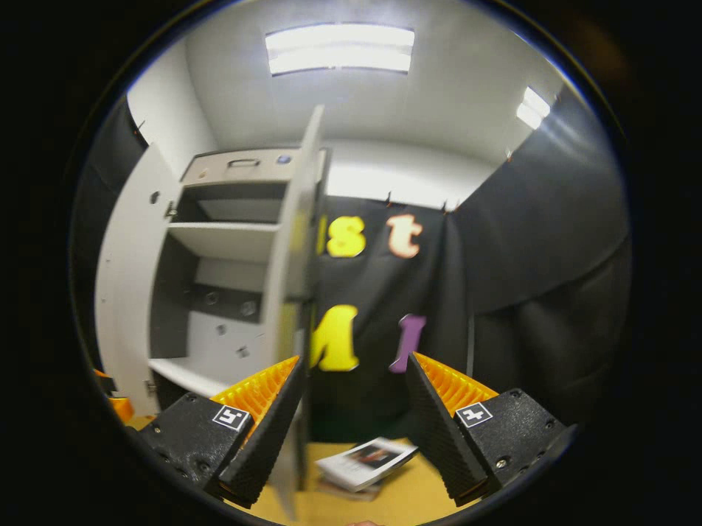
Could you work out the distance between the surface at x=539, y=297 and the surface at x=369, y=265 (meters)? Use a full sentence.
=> A string stretched from the surface at x=539, y=297 to the surface at x=369, y=265 would measure 0.802 m.
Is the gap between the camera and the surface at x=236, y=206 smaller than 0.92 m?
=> Yep
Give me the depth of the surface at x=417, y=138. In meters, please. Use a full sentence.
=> Looking through the camera, the surface at x=417, y=138 is about 2.290 m away.
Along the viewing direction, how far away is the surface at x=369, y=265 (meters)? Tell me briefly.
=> The depth at the surface at x=369, y=265 is 1.095 m.
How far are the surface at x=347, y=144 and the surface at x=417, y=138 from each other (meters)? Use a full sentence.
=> The Euclidean distance from the surface at x=347, y=144 to the surface at x=417, y=138 measures 0.838 m.
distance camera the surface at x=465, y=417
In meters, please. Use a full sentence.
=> Looking through the camera, the surface at x=465, y=417 is about 0.063 m away.
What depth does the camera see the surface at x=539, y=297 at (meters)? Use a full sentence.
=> Measured from the camera, the surface at x=539, y=297 is 0.723 m away.
